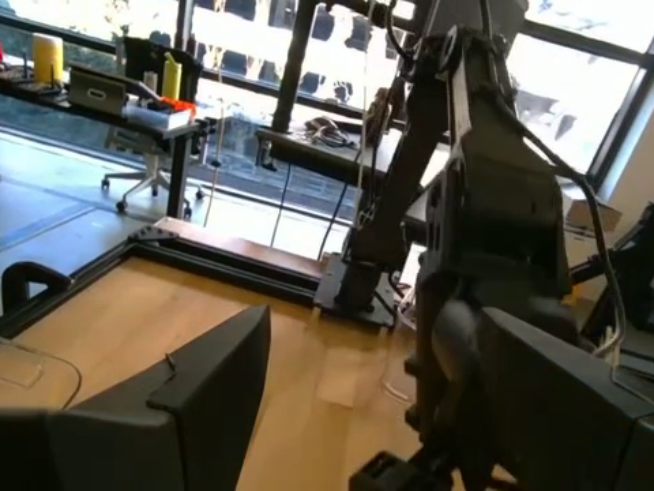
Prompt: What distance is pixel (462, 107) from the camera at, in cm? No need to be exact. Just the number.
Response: 35

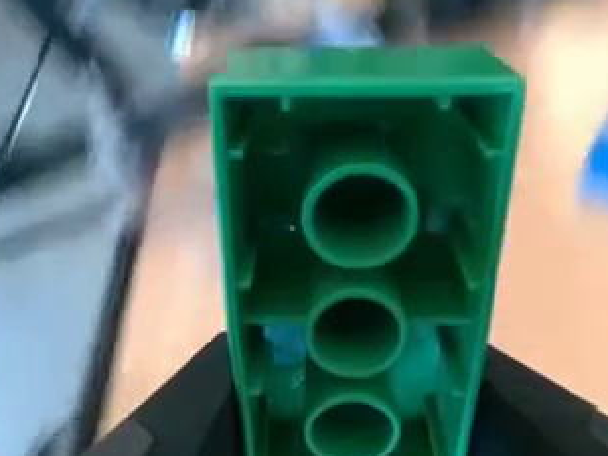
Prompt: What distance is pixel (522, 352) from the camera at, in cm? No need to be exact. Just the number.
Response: 39

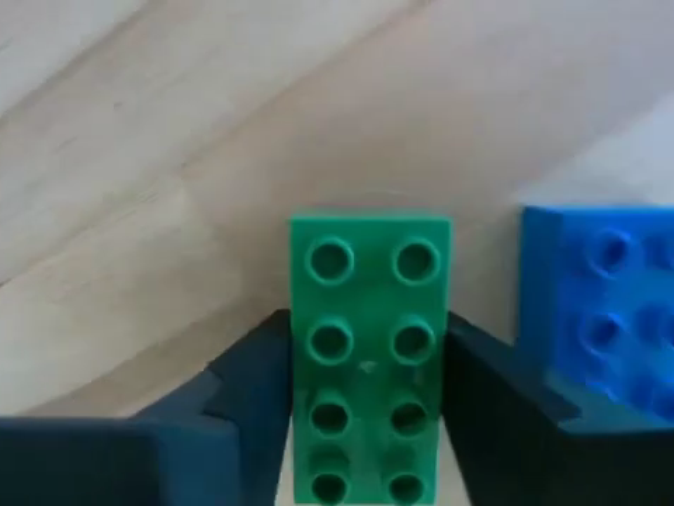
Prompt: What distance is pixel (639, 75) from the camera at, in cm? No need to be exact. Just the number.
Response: 11

